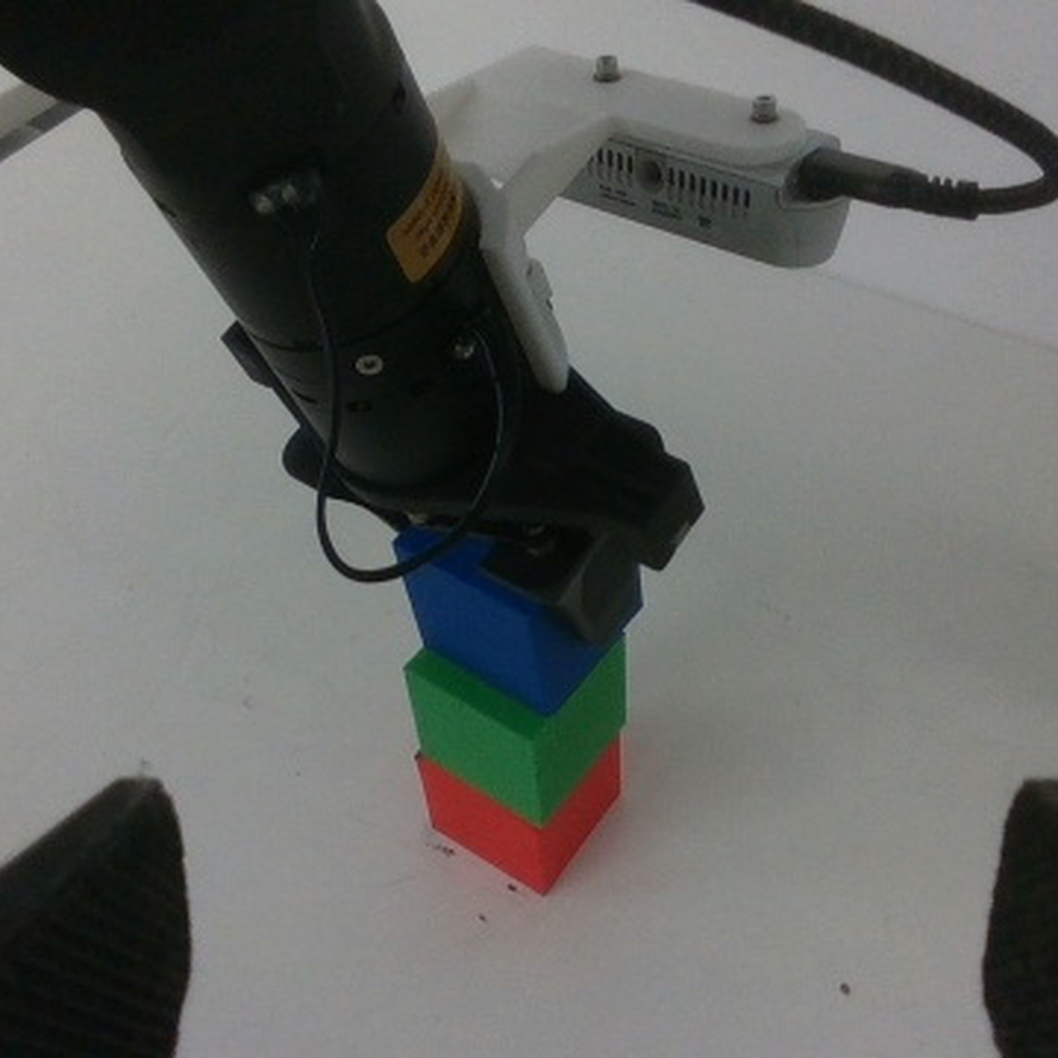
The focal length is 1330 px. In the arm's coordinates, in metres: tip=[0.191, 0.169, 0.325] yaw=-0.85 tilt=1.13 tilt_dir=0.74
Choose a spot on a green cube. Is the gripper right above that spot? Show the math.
Green cube: at (524, 753)
Where the gripper would land: below the picture
Gap right in the picture ≈ -0.014 m
Gap up in the picture ≈ 0.169 m
Picture right, in the arm's axes = (cos(yaw), sin(yaw)) = (cos(-0.85), sin(-0.85)) = (0.660, -0.751)
Picture up, in the arm's axes = (-sin(yaw), cos(yaw)) = (0.751, 0.660)
Move = gap right · picture right + gap up · picture up = -0.014 · (0.660, -0.751) + 0.169 · (0.751, 0.660) = (0.118, 0.122) m
New position = tip + move = (0.191, 0.169) + (0.118, 0.122) = (0.309, 0.291) m
Distance to move = √(0.118² + 0.122²) = 0.170 m
Lined up (within 0.02 m)? 0.170 ≥ 0.02, so no
